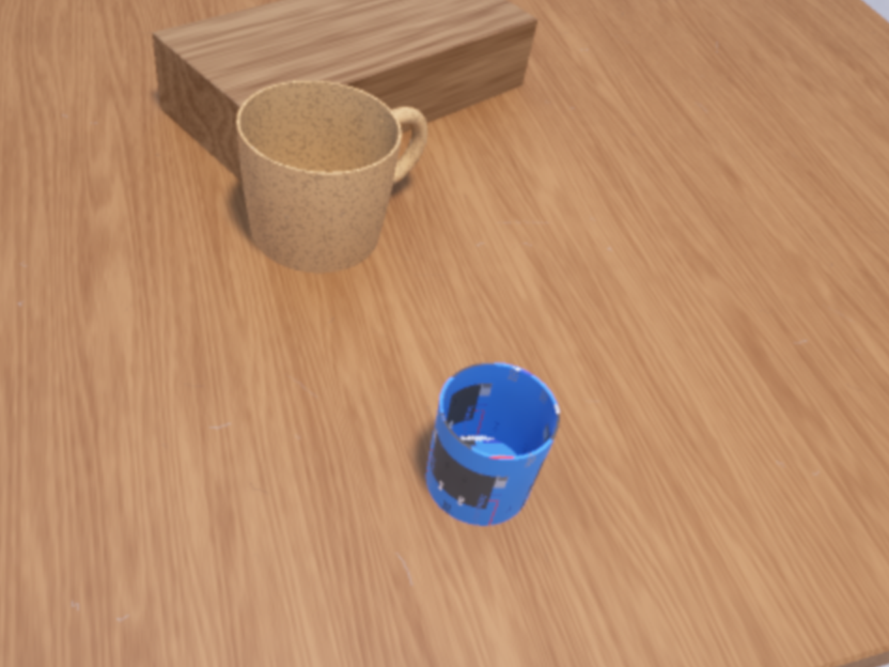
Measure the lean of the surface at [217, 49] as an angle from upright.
roughly 90°
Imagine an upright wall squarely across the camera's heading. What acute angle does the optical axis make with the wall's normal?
roughly 46°
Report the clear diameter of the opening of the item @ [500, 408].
roughly 2.0 inches
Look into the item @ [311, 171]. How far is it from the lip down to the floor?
roughly 2.8 inches
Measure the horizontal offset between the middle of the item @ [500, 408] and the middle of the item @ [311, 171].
roughly 7.7 inches
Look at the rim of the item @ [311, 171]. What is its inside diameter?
roughly 3.4 inches
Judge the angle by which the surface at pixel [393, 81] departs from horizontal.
roughly 90°
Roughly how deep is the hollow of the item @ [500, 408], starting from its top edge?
roughly 2.1 inches
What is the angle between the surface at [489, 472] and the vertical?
roughly 1°
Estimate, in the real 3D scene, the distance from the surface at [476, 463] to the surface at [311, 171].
roughly 7.0 inches
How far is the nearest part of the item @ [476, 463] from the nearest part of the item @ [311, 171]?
roughly 4.9 inches
